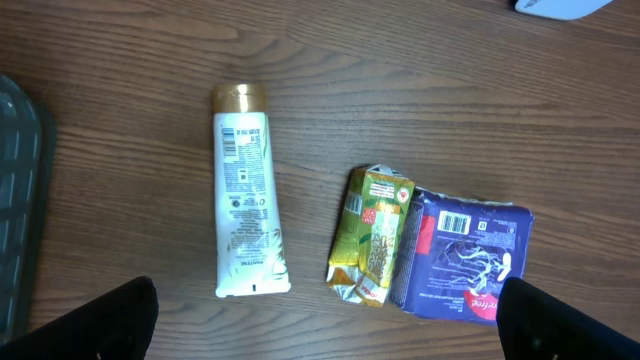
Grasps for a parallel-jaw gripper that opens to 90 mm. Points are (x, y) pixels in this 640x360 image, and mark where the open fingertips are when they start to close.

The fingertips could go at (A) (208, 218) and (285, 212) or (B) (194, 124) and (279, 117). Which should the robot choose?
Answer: A

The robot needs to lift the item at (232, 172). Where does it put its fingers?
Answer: [[204, 199], [286, 191]]

